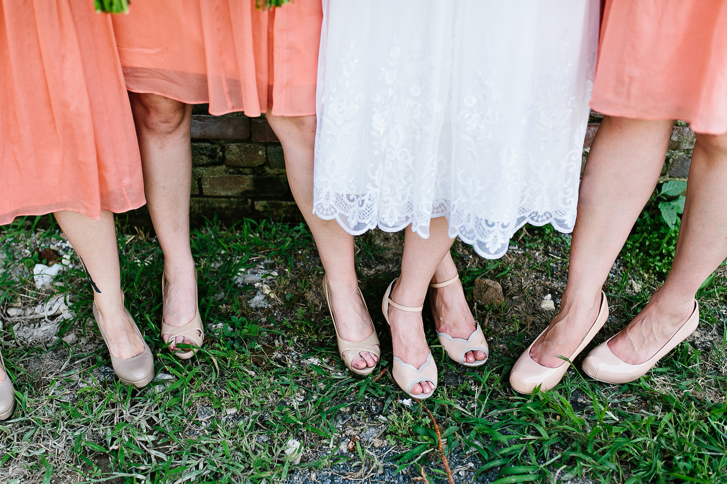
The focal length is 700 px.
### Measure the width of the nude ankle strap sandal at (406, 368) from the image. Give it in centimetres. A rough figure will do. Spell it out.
seven centimetres

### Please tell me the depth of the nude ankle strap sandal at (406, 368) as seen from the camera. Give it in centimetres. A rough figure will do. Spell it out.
one hundred twenty-seven centimetres

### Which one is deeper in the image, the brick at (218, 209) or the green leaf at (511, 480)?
the brick

